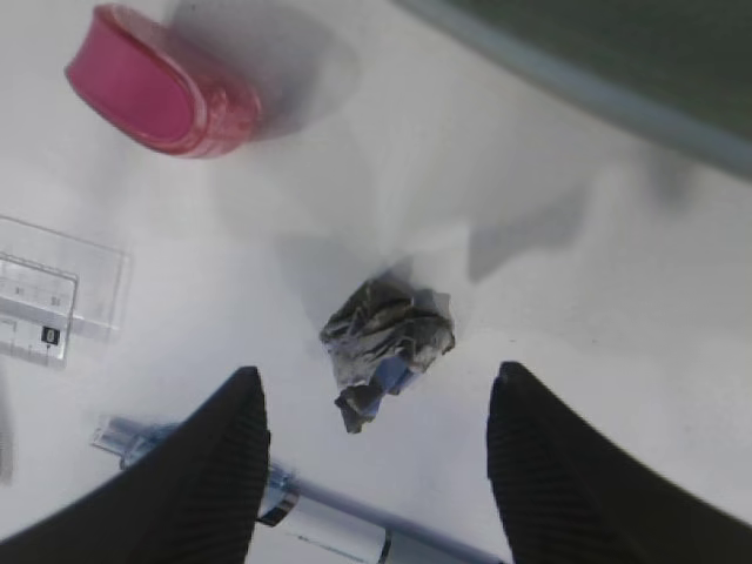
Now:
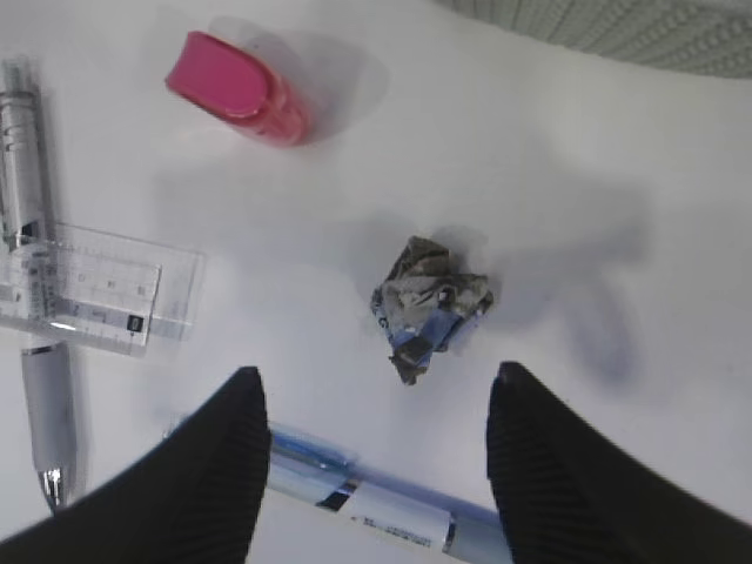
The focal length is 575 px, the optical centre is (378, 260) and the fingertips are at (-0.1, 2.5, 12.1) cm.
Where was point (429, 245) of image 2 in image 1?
[389, 291]
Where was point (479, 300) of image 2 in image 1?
[440, 352]
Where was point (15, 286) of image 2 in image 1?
out of view
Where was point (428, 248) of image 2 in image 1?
[387, 295]
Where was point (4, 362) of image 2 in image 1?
out of view
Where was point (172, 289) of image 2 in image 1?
[94, 289]
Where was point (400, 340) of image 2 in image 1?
[347, 385]
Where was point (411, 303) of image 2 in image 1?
[364, 362]
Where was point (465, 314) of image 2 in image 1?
[422, 369]
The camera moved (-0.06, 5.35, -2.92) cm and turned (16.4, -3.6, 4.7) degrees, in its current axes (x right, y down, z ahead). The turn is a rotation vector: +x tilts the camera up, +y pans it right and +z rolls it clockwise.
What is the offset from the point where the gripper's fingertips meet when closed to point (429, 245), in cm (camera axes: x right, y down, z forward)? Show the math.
Match in image 1: (389, 291)
Lens distortion: small
Corrected for the turn = (389, 291) rotated by (-16.4, 3.6, -4.7) degrees = (437, 461)
Disparity in y = 461 - 245 = 216 px
Pixels from centre = 461 - 260 = 201 px
Depth = (focal length * move down - pixels from centre * move ahead) / disparity = (575 * 5.35 - 201 * (-2.92)) / 216 = (3076.25 - (-586.92)) / 216 = 3663.17 / 216 = 17.0 cm
Right of the camera = (x - centre x) * depth / focal length = (429 - 378) * 17.0 / 575 = 1.5 cm
Down from the camera = (y - centre y) * depth / focal length = (245 - 260) * 17.0 / 575 = -0.4 cm
Offset = (right, down, depth) - fingertips = (1.5, -0.4, 17.0) - (-0.1, 2.5, 12.1) = (1.6, -2.9, 4.9) cm
Would closing now pinch that exact spot? no
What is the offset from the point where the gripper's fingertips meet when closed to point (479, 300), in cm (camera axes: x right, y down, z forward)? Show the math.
Match in image 1: (440, 352)
Lens distortion: small
Corrected for the turn = (440, 352) rotated by (-16.4, 3.6, -4.7) degrees = (500, 528)
Disparity in y = 528 - 300 = 228 px
Pixels from centre = 528 - 260 = 268 px
Depth = (focal length * move down - pixels from centre * move ahead) / disparity = (575 * 5.35 - 268 * (-2.92)) / 228 = (3076.25 - (-782.56)) / 228 = 3858.81 / 228 = 16.9 cm
Right of the camera = (x - centre x) * depth / focal length = (479 - 378) * 16.9 / 575 = 3.0 cm
Down from the camera = (y - centre y) * depth / focal length = (300 - 260) * 16.9 / 575 = 1.2 cm
Offset = (right, down, depth) - fingertips = (3.0, 1.2, 16.9) - (-0.1, 2.5, 12.1) = (3.1, -1.3, 4.8) cm
Would closing now pinch that exact spot? no
